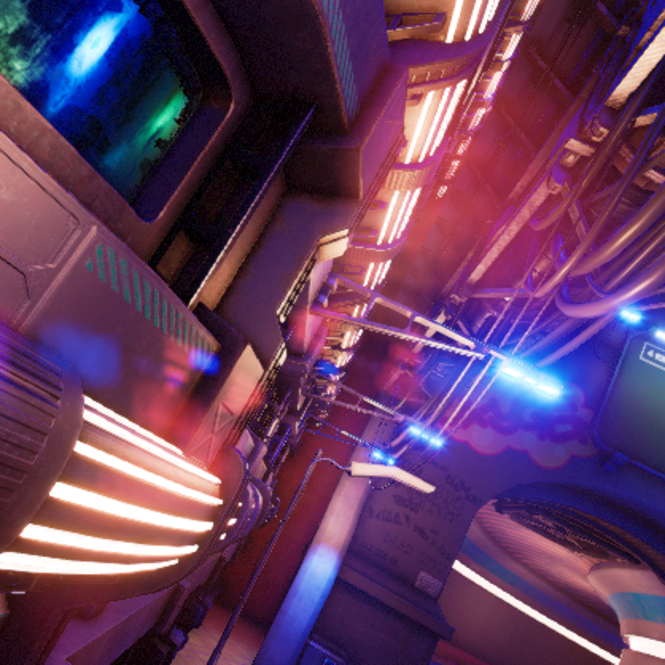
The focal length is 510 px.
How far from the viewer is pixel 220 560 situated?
11893 mm

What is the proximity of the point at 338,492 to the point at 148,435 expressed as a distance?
17401 mm

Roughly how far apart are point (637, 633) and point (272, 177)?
3837 cm

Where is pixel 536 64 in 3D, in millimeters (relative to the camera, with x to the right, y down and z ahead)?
(3984, -5302, 11119)

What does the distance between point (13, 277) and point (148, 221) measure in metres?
1.17

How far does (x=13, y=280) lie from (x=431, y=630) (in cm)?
2094

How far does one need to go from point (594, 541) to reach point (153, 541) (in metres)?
29.5

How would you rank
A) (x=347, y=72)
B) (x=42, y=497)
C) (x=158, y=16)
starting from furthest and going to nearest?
1. (x=347, y=72)
2. (x=158, y=16)
3. (x=42, y=497)

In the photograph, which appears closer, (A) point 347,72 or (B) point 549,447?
(A) point 347,72

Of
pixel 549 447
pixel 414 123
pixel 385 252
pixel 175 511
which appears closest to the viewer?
pixel 175 511

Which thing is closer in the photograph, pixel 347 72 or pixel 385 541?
pixel 347 72

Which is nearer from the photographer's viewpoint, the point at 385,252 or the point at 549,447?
the point at 385,252

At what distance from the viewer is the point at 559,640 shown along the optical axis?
57.0 m

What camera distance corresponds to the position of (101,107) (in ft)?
8.73

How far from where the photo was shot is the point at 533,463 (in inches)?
863

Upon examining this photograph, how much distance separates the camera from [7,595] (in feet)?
9.45

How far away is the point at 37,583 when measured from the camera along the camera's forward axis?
6.69 feet

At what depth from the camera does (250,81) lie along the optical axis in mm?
3283

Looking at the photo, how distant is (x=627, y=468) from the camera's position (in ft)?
72.9

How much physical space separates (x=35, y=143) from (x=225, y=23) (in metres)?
1.36

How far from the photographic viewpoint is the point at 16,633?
2.82 metres

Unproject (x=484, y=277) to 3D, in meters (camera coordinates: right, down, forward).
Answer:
(3.37, -1.20, 12.20)

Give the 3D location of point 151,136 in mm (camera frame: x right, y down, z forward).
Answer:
(-1084, -1156, 2995)
